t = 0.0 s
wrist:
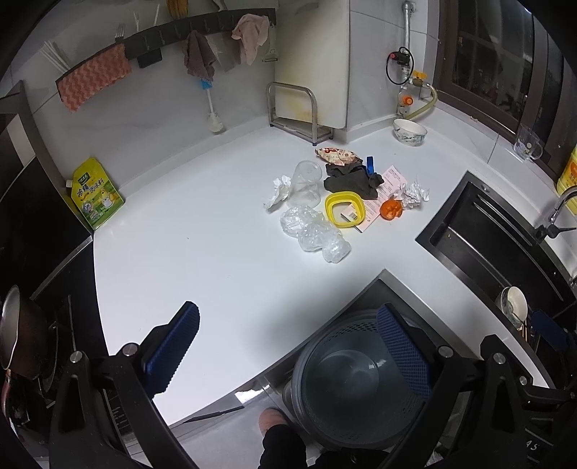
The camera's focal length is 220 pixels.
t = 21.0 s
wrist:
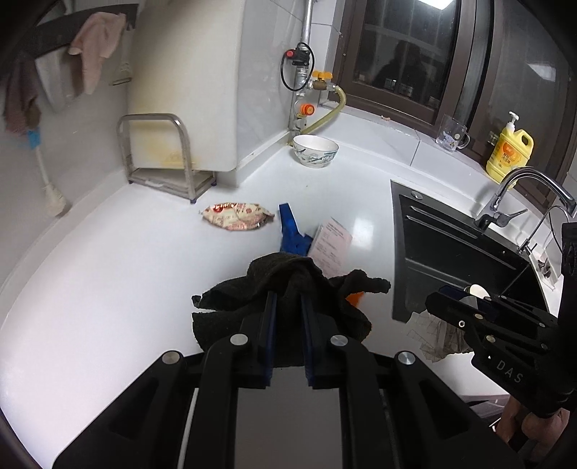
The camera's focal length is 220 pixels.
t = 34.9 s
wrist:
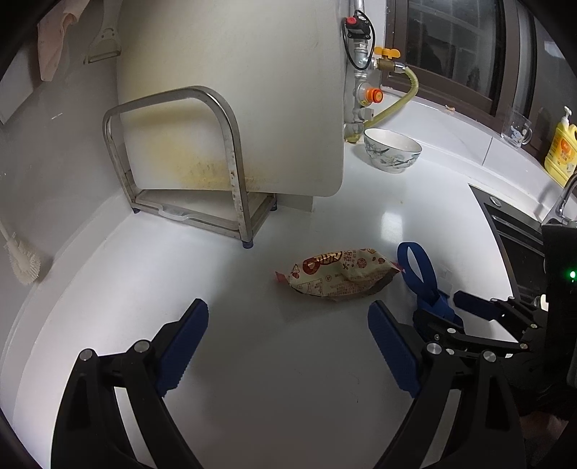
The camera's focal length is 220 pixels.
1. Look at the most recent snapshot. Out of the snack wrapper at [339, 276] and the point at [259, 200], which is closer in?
The snack wrapper at [339, 276].
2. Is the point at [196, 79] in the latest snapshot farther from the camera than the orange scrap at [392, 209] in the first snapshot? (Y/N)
N.
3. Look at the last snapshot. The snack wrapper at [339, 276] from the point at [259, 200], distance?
About 13.1 centimeters.
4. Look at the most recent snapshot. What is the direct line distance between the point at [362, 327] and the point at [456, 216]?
About 27.3 centimeters.
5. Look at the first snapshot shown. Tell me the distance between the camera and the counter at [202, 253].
About 37.5 centimeters.
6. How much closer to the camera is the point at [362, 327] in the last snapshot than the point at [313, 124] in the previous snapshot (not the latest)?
37.9 centimeters.
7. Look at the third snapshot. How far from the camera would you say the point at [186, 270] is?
About 21.6 centimeters.
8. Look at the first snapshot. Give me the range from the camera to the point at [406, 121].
About 58.5 centimeters.
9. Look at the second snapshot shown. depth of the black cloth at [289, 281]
About 12.3 centimeters.
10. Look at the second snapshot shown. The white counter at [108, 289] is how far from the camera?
About 22.9 centimeters.
